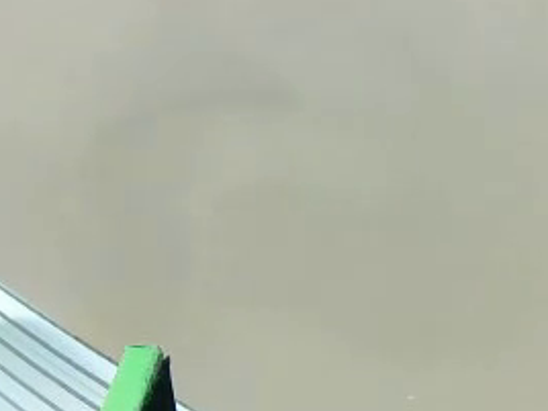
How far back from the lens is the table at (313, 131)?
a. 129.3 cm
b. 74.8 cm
b. 74.8 cm
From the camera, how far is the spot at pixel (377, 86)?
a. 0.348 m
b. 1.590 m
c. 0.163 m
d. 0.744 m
d. 0.744 m
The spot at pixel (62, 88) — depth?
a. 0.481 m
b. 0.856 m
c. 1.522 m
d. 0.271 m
b. 0.856 m
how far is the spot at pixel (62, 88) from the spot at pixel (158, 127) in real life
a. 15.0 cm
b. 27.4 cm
a. 15.0 cm
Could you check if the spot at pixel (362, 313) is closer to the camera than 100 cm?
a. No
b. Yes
b. Yes
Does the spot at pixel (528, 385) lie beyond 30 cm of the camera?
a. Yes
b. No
a. Yes
